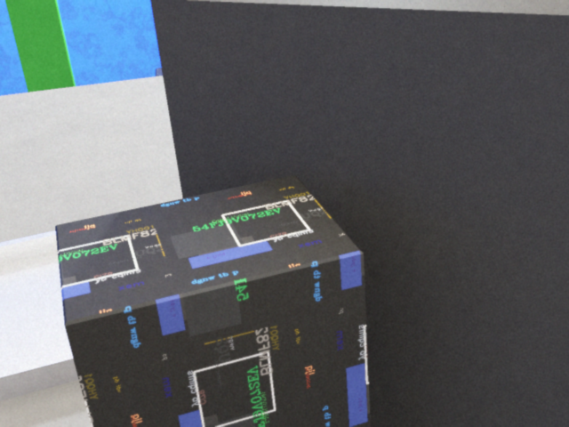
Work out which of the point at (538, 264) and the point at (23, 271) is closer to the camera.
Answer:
Going with the point at (538, 264).
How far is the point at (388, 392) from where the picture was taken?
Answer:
The camera is 12.6 inches from the point at (388, 392).
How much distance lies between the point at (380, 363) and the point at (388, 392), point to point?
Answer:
Just about 0.6 inches.
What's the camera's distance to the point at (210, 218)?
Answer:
About 10.0 inches from the camera.
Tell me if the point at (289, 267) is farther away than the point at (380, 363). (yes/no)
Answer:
No
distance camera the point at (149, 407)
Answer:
8.8 inches from the camera.
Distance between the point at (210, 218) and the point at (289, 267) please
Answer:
roughly 1.8 inches
